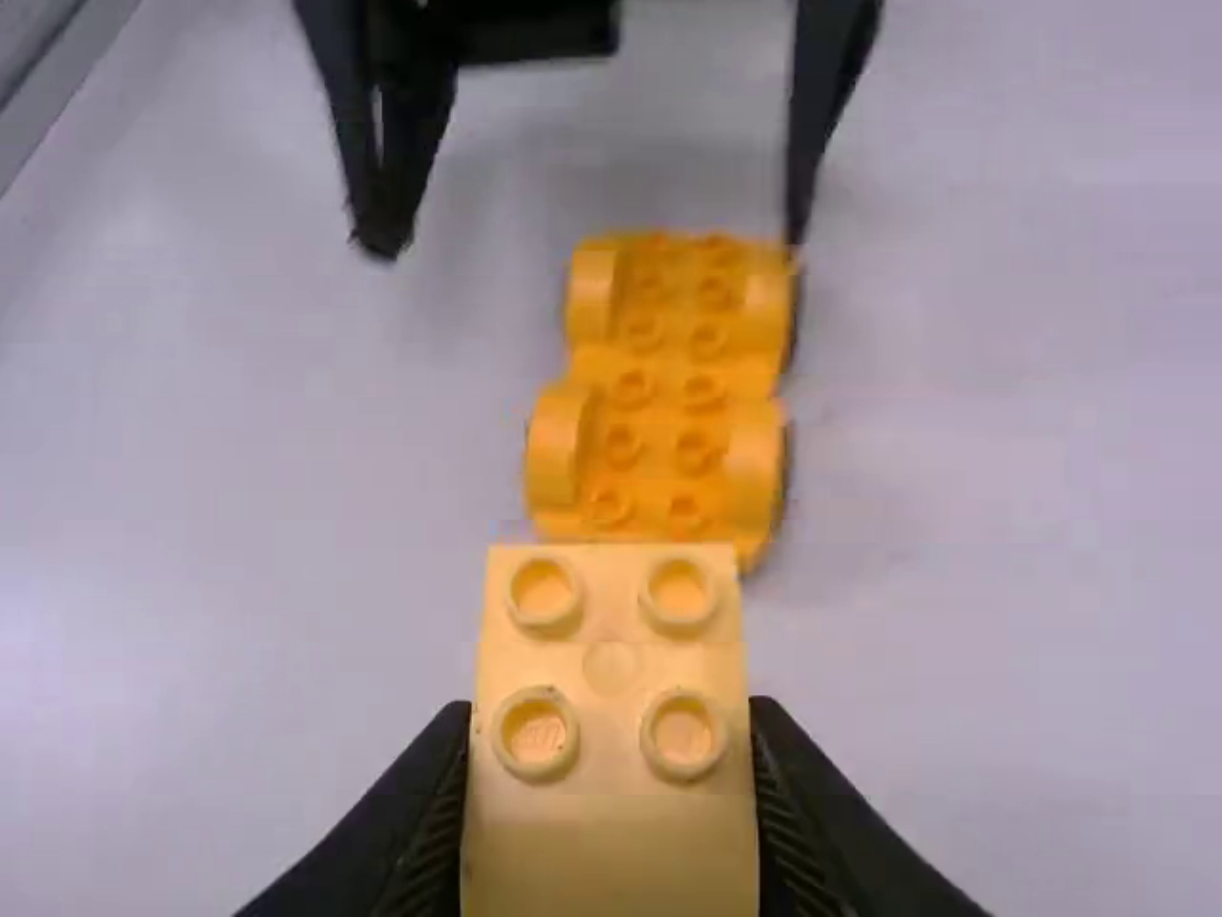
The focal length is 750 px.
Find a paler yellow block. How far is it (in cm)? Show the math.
Location: (608, 778)
Edges: (472, 730), (747, 730)
Size in the image = 747 - 472 = 275 px
Real size ≈ 3.1 cm
Depth = focal length · real size / size in the image = 750 · 3.1 / 275 = 8.5 cm
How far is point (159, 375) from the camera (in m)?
0.224
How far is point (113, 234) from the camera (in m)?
0.262
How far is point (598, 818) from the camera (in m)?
0.082
